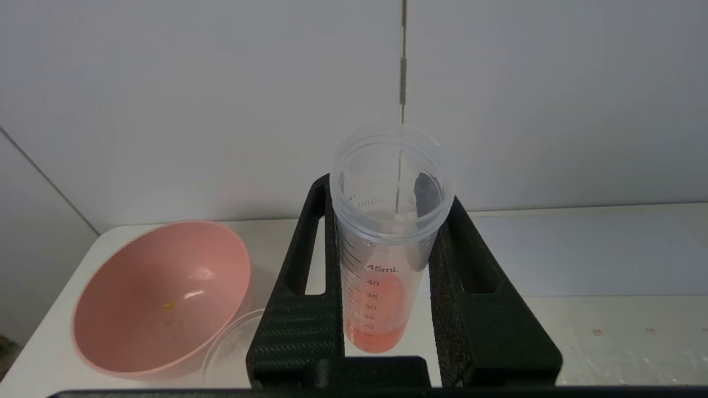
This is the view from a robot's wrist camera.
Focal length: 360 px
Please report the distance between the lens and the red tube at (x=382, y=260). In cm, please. 10.0 centimetres
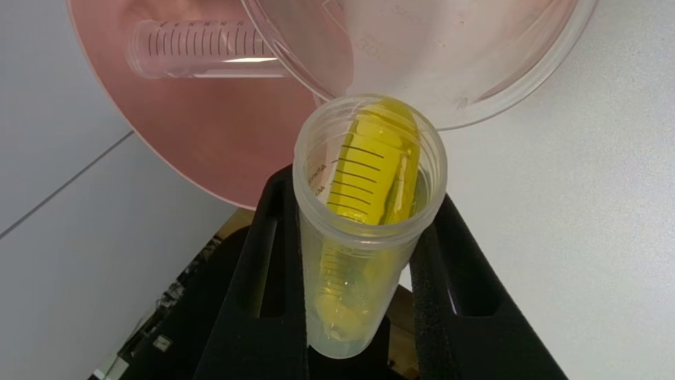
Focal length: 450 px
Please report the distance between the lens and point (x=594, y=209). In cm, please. 23.3 centimetres
